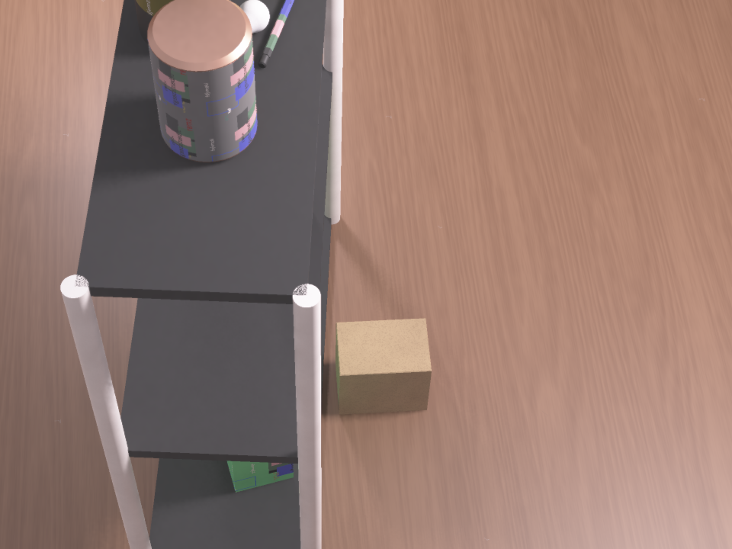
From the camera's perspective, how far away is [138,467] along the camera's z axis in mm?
1541

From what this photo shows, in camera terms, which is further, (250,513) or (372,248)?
(372,248)

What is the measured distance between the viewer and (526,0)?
1.935 m

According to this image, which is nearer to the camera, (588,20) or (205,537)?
(205,537)

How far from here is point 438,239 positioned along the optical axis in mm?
1715

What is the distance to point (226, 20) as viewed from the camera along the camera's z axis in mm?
1046

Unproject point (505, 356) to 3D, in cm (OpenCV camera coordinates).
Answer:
(15.4, 9.1, 162.8)

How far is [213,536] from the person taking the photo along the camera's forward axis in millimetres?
1487

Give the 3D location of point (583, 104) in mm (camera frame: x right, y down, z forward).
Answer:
(272, -213, 1837)

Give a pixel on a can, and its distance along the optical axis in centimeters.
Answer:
(203, 78), 103.1 centimeters

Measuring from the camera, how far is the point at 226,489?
1.516 metres

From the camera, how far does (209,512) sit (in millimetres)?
1502

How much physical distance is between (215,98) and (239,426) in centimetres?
34.0

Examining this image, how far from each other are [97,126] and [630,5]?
28.02 inches

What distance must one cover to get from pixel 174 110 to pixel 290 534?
0.573m

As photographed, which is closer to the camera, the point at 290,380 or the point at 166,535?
the point at 290,380

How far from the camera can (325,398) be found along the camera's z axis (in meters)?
1.593

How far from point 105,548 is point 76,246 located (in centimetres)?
37.9
